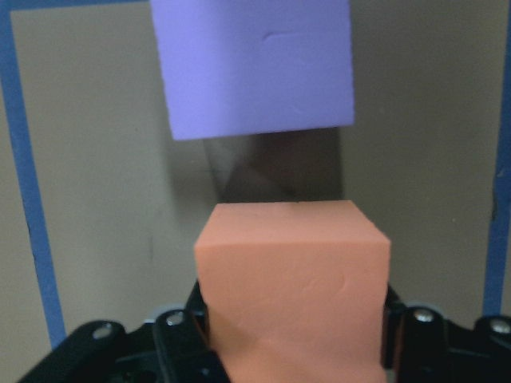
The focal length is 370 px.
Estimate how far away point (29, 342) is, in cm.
20.1
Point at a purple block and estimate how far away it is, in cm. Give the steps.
Position in the image: (251, 67)
Endpoints: (161, 70), (350, 61)
Size in pixels = √((350 − 161)² + (70 − 61)²) = 189 px
True size ≈ 6.0 cm
Distance = focal length × true size / size in pixels = 370 × 6.0 / 189 = 11.7 cm
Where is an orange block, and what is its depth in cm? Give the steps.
Position in the image: (293, 273)
Endpoints: (202, 292), (386, 292)
Size in pixels = 386 − 202 = 184 px
True size ≈ 5.9 cm
Distance = focal length × true size / size in pixels = 370 × 5.9 / 184 = 11.9 cm
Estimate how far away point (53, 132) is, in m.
0.181
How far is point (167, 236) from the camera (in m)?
0.188
